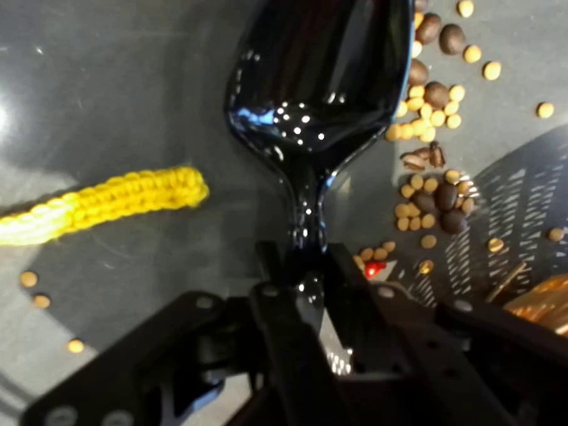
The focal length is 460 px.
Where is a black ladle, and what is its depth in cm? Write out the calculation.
Location: (314, 81)
Edges: (228, 84), (383, 134)
Span in the image = √((383 − 228)² + (134 − 84)²) = 163 px
Actual span ≈ 5.2 cm
Distance = focal length × actual span / span in the image = 460 × 5.2 / 163 = 14.7 cm
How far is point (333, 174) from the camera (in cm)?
15.2
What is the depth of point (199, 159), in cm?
17.0
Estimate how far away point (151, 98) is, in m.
0.162
